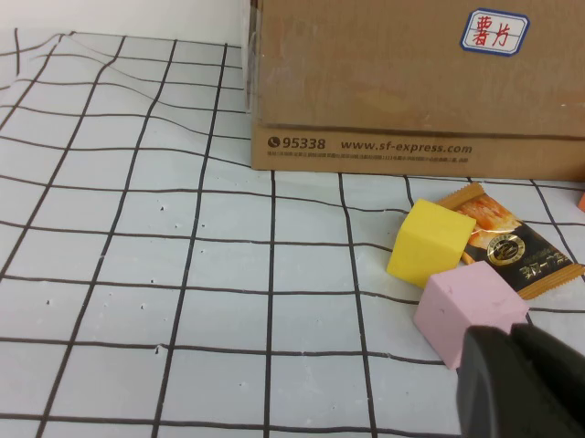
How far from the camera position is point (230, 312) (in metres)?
0.301

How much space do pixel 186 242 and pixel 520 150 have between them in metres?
0.236

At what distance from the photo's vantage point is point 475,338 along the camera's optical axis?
0.105 meters

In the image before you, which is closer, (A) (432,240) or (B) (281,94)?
(A) (432,240)

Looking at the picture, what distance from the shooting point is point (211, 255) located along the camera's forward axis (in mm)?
332

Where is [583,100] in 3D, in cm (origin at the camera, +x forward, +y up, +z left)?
(34.9, 7.9, -18.5)

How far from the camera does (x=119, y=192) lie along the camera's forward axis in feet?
1.200

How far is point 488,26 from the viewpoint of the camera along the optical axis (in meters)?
0.318

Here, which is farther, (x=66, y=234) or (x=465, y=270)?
(x=66, y=234)

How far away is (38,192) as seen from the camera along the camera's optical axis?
35.9 centimetres

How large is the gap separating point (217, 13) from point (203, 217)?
0.272 metres

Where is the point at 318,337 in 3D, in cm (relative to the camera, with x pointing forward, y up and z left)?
(29.2, -5.9, -1.6)

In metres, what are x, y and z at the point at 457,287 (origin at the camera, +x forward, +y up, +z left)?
(0.278, -0.031, -0.085)

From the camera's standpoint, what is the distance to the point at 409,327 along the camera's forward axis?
302 millimetres

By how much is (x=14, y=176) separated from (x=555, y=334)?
346 millimetres

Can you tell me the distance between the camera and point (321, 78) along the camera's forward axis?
34.6cm

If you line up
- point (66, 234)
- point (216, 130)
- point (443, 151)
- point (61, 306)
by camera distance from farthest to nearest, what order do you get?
point (216, 130)
point (443, 151)
point (66, 234)
point (61, 306)

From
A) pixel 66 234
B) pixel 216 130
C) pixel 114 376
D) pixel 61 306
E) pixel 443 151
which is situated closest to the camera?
pixel 114 376

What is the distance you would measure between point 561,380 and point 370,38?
0.273 m

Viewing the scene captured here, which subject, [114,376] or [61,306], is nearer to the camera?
[114,376]

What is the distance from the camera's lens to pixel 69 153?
0.392 m

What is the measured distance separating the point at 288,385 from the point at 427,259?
107 mm

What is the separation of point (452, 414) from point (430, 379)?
0.066 feet
